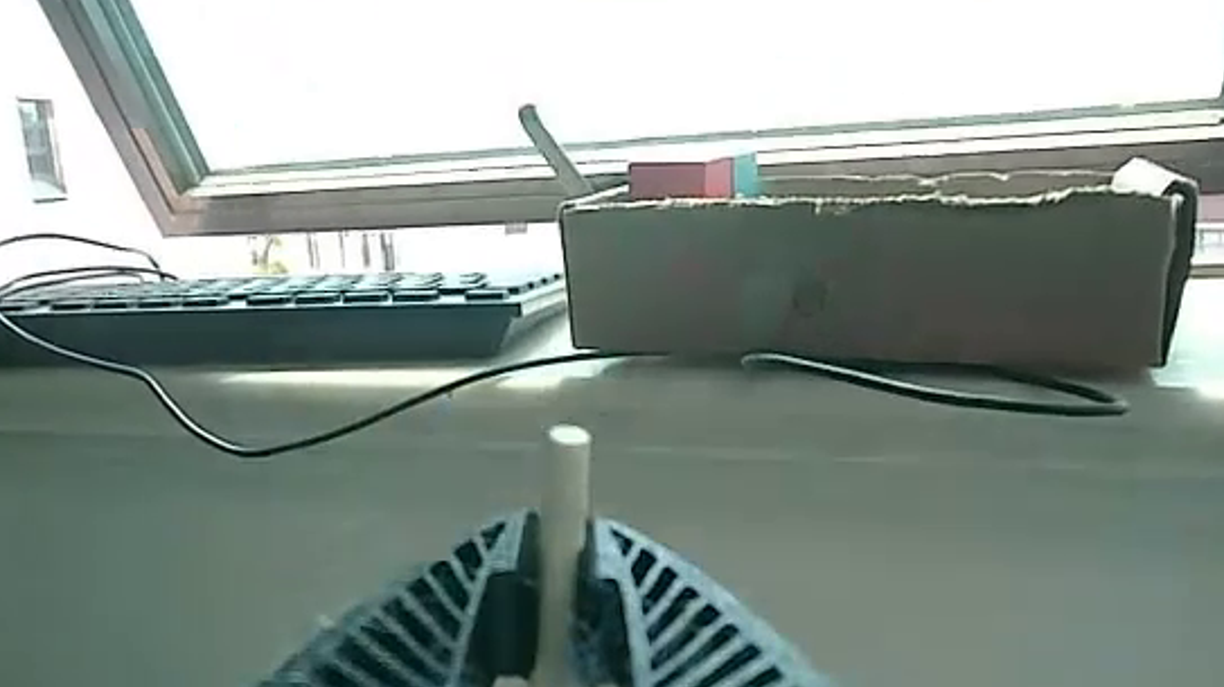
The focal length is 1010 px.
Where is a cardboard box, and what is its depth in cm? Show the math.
Location: (875, 275)
Edge pixels: (564, 268), (1189, 268)
Size in the image = 1189 - 564 = 625 px
True size: about 17.6 cm
Depth = focal length * true size / size in the image = 1010 * 17.6 / 625 = 28.4 cm
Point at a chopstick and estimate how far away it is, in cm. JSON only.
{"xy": [564, 480], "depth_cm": 12.5}
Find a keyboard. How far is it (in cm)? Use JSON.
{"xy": [213, 311], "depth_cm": 37.5}
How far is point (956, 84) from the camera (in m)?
0.653
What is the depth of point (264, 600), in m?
0.427
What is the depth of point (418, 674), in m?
0.097
